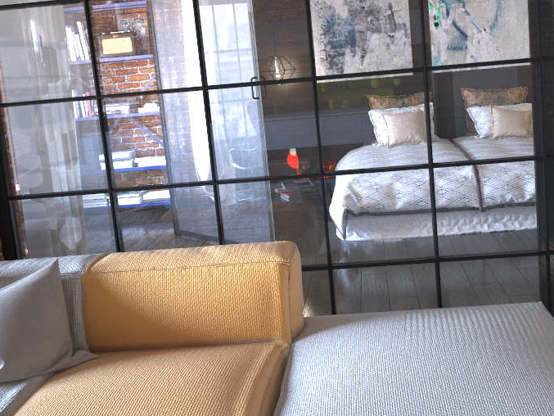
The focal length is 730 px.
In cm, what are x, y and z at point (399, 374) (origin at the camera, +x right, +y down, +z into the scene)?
(33, 45, 194)

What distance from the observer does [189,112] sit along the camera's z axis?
2859 mm

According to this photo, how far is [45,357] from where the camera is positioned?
7.32 feet

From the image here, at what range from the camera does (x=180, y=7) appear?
2785mm

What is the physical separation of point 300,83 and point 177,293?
0.95 m

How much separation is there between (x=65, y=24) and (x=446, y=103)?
1503 millimetres

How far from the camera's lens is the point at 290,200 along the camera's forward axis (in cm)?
288

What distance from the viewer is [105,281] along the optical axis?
8.02ft

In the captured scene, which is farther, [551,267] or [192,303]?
[551,267]

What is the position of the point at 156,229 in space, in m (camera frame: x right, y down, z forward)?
(-0.48, 0.09, 2.97)

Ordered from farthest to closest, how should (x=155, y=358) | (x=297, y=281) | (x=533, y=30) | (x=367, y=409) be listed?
(x=533, y=30) → (x=297, y=281) → (x=155, y=358) → (x=367, y=409)

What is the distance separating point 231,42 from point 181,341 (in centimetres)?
114

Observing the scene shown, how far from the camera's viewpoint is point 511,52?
2.67 meters

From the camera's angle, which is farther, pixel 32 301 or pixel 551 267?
pixel 551 267

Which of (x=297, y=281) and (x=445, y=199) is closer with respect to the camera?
(x=297, y=281)

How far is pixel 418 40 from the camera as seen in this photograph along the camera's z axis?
2699mm

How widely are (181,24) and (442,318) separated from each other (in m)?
1.47

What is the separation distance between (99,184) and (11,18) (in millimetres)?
725

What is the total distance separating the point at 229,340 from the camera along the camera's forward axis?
2406 mm

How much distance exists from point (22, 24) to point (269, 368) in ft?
5.53

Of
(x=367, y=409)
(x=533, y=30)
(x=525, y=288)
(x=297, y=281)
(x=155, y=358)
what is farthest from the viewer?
(x=525, y=288)

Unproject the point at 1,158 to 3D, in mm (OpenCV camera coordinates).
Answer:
(-1101, -200, 2981)

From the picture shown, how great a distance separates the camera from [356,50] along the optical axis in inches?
108
